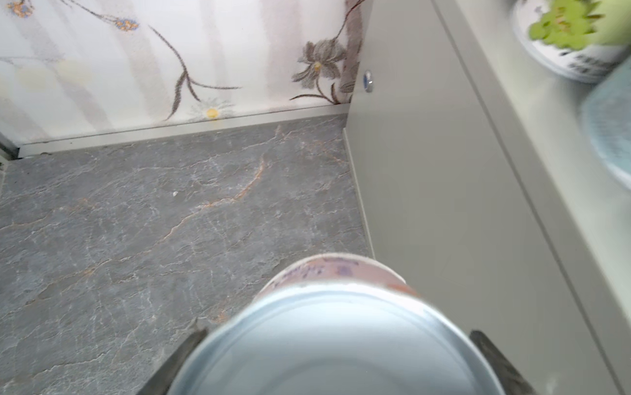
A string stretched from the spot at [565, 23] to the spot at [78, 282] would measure fifty-six centimetres.
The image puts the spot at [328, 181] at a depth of fifty-three centimetres.
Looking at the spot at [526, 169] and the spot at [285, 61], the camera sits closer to the spot at [526, 169].
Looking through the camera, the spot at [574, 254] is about fourteen centimetres away.
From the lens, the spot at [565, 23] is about sixteen centimetres away.
